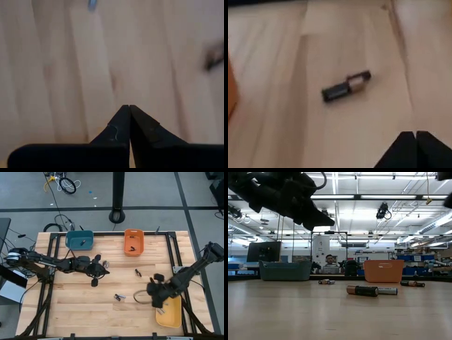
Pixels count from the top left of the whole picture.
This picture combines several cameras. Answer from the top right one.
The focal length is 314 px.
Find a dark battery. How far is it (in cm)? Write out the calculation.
Pixel: (346, 88)
Edge pixels: (323, 97), (371, 75)
Span in pixels = √((371 - 323)² + (97 - 75)²) = 53 px
Real span ≈ 6.3 cm
Depth = focal length · real span / span in pixels = 314 · 6.3 / 53 = 37.3 cm
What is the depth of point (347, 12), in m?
0.49
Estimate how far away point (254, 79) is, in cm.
38.8
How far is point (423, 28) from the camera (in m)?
0.44
